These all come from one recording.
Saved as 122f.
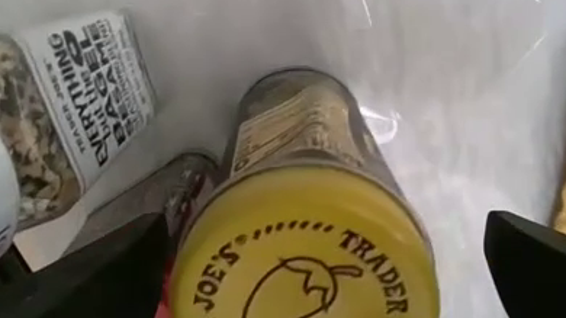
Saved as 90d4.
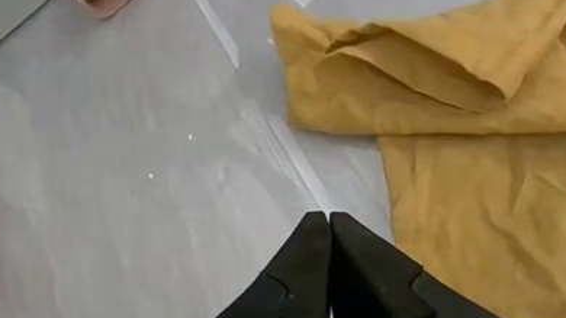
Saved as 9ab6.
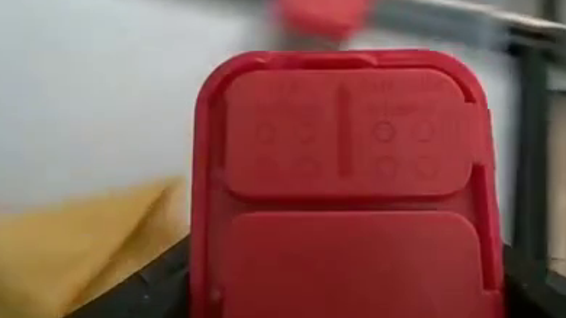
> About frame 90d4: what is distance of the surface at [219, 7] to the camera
About 33.8 centimetres
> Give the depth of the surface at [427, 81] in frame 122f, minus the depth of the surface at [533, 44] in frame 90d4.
-2.7 centimetres
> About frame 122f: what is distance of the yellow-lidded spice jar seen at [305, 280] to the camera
About 8.2 centimetres
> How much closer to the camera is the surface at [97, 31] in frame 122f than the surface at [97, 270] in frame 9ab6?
11.5 centimetres
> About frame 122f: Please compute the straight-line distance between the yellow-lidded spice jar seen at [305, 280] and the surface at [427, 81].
About 11.8 centimetres
